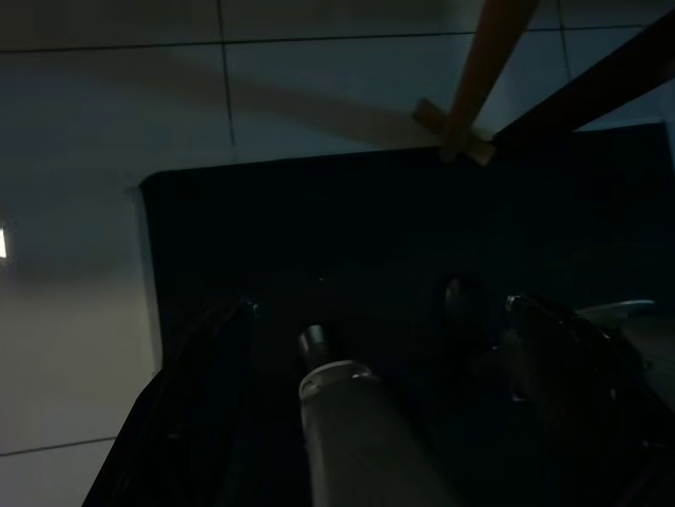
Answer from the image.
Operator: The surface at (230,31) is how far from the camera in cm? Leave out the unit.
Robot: 64.7
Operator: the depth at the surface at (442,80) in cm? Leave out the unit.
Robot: 67.7
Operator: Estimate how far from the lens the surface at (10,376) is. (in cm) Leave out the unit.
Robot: 58.1
